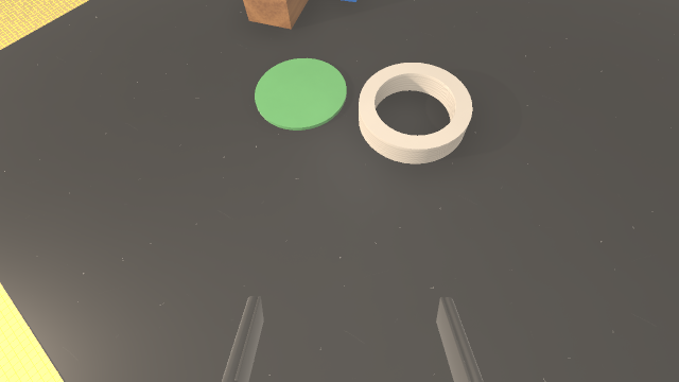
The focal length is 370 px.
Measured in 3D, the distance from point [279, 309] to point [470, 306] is 15 centimeters.
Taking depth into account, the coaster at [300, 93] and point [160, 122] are 15 centimeters apart.
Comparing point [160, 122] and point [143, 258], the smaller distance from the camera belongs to point [143, 258].
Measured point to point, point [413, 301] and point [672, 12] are 46 centimeters apart.
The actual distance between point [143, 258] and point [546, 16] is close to 50 centimeters.
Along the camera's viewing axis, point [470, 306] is 28 centimeters out.
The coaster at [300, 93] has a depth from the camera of 38 centimeters.
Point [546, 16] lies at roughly 43 centimeters from the camera.
